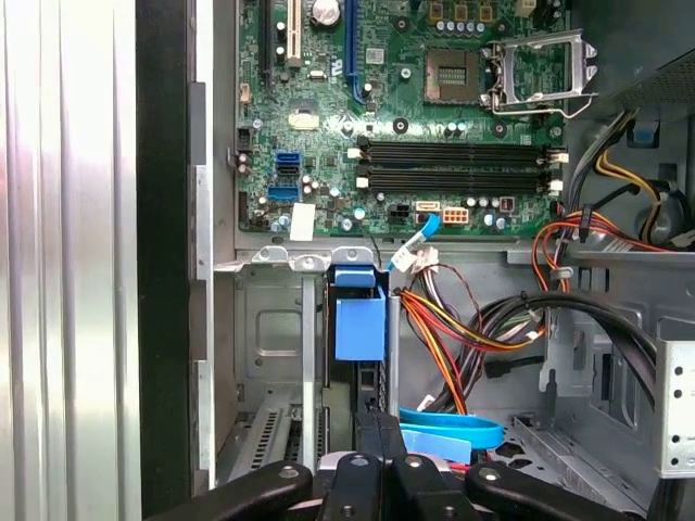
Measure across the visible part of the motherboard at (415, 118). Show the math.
Physical span ≈ 24.2 cm
Opposite edges: (238, 118), (561, 118)
Span in the image = 561 − 238 = 323 px
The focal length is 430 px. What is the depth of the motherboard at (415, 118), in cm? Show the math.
Distance from the camera = focal length × physical span / span in the image = 430 × 24.2 / 323 = 32.2 cm
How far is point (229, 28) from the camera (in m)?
0.298
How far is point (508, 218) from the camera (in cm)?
32.5
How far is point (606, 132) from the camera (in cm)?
31.5
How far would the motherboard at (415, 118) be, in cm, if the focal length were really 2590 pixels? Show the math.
Distance from the camera = focal length × physical span / span in the image = 2590 × 24.2 / 323 = 194.0 cm
